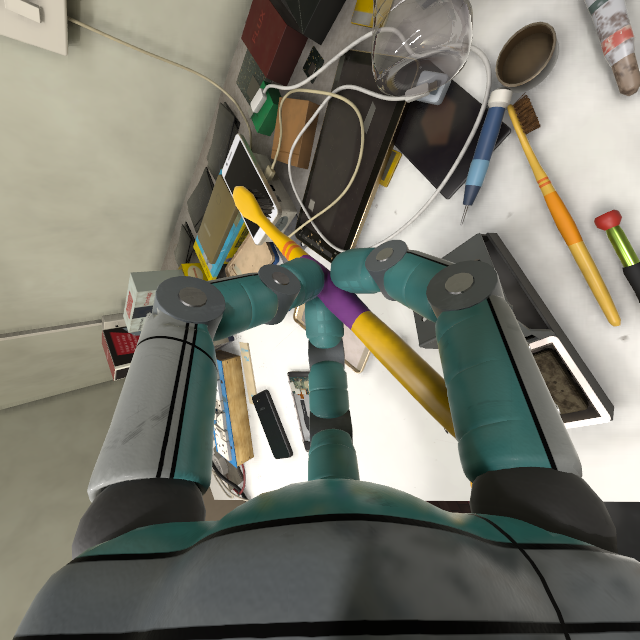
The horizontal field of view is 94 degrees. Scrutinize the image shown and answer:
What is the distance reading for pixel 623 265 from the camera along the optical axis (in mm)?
208

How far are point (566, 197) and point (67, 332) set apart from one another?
1379 millimetres

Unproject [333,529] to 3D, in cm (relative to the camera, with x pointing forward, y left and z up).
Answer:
(2.5, -0.1, -1.8)

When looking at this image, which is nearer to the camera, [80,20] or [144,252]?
[80,20]

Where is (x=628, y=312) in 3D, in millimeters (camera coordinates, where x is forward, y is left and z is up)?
(216, -225, 5)

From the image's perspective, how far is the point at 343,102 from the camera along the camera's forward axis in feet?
1.118

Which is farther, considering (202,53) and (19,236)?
(19,236)

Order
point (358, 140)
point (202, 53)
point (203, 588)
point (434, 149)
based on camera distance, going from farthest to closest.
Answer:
point (202, 53) > point (358, 140) > point (434, 149) > point (203, 588)

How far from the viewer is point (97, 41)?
408 millimetres

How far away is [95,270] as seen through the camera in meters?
0.826

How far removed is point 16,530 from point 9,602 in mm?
257

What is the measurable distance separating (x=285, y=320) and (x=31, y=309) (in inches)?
33.53

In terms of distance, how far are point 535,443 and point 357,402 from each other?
393mm

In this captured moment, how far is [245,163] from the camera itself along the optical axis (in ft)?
1.434

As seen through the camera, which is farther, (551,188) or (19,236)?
(19,236)

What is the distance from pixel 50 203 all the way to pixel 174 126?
0.975ft

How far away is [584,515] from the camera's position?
0.041 m

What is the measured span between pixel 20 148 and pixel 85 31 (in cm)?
22.4

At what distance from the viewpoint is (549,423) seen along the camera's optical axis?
0.049 m

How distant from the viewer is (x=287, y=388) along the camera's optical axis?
0.549 m

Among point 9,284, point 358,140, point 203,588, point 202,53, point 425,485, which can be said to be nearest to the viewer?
point 203,588

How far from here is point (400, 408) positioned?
376 millimetres

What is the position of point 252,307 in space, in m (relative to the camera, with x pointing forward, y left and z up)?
(0.092, 0.021, 0.004)
